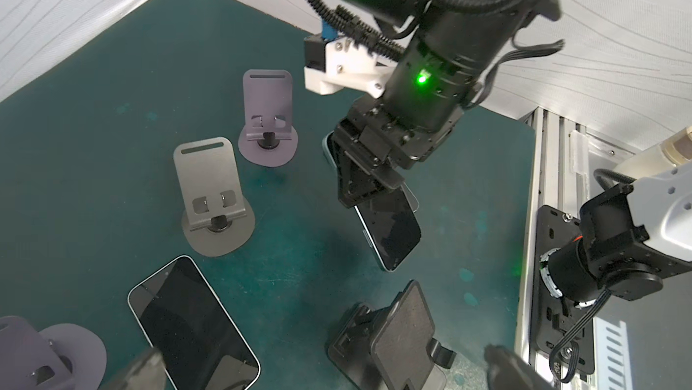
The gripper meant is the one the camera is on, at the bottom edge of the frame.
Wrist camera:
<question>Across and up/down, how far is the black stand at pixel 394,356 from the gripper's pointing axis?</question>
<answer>right by 5.5 centimeters; down by 14.5 centimeters</answer>
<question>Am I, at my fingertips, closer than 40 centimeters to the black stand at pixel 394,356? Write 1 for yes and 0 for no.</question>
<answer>1</answer>
